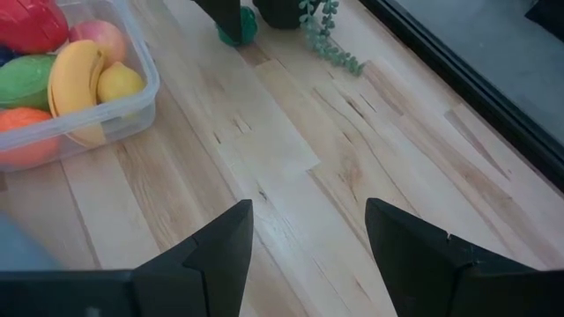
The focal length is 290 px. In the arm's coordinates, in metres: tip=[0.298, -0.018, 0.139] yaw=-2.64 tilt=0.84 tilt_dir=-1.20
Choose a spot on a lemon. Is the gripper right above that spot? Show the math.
Lemon: at (120, 82)
Where the gripper would land: (269, 262)
Offset right in the picture ≈ -0.149 m
Offset up in the picture ≈ 0.151 m
Picture right, in the arm's axes = (cos(yaw), sin(yaw)) = (cos(-2.64), sin(-2.64)) = (-0.877, -0.481)
Picture up, in the arm's axes = (-sin(yaw), cos(yaw)) = (0.481, -0.877)
Move = offset right · picture right + offset up · picture up = -0.149 · (-0.877, -0.481) + 0.151 · (0.481, -0.877) = (0.203, -0.061) m
Goal = tip + move = (0.298, -0.018) + (0.203, -0.061) = (0.501, -0.079) m
Length of the move = √(0.203² + (-0.061)²) = 0.212 m
Lined up (within 0.02 m)? 0.212 ≥ 0.02, so no
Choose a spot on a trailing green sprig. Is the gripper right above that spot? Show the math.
Trailing green sprig: at (318, 34)
Where the gripper would land: (269, 262)
Offset right in the picture ≈ 0.056 m
Offset up in the picture ≈ 0.283 m
Picture right, in the arm's axes = (cos(yaw), sin(yaw)) = (cos(-2.64), sin(-2.64)) = (-0.877, -0.481)
Picture up, in the arm's axes = (-sin(yaw), cos(yaw)) = (0.481, -0.877)
Move = offset right · picture right + offset up · picture up = 0.056 · (-0.877, -0.481) + 0.283 · (0.481, -0.877) = (0.087, -0.275) m
Goal = tip + move = (0.298, -0.018) + (0.087, -0.275) = (0.385, -0.293) m
Length of the move = √(0.087² + (-0.275)²) = 0.288 m
Lined up (within 0.02 m)? 0.288 ≥ 0.02, so no
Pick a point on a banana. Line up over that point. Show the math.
Banana: at (79, 62)
Where the gripper would land: (269, 262)
Offset right in the picture ≈ -0.176 m
Offset up in the picture ≈ 0.153 m
Picture right, in the arm's axes = (cos(yaw), sin(yaw)) = (cos(-2.64), sin(-2.64)) = (-0.877, -0.481)
Picture up, in the arm's axes = (-sin(yaw), cos(yaw)) = (0.481, -0.877)
Move = offset right · picture right + offset up · picture up = -0.176 · (-0.877, -0.481) + 0.153 · (0.481, -0.877) = (0.228, -0.050) m
Goal = tip + move = (0.298, -0.018) + (0.228, -0.050) = (0.526, -0.068) m
Length of the move = √(0.228² + (-0.050)²) = 0.233 m
Lined up to begin with (within 0.02 m)? 0.233 ≥ 0.02, so no
